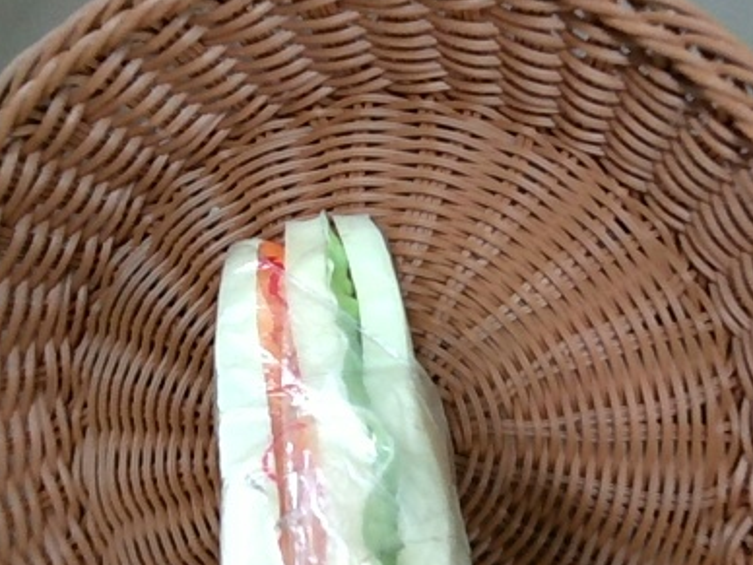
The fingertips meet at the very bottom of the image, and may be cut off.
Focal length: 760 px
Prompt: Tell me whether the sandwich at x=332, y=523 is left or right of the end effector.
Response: left

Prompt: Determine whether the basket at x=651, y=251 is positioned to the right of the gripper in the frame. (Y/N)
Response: Y

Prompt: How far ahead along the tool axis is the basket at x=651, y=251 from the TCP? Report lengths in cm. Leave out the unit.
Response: 8.1

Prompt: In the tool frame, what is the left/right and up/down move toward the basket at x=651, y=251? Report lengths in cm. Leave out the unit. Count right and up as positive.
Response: 7.7, 6.0

